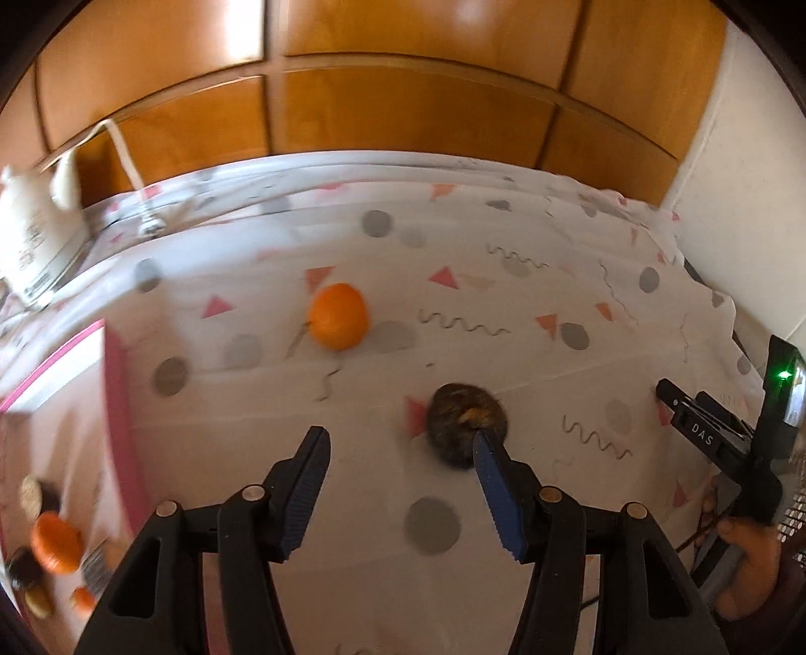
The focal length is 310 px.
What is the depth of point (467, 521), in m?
0.142
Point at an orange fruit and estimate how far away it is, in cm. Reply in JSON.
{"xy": [338, 315], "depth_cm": 17.5}
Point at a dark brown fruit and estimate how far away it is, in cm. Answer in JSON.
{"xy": [461, 429], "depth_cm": 15.2}
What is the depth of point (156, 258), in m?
0.201
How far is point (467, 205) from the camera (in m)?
0.287
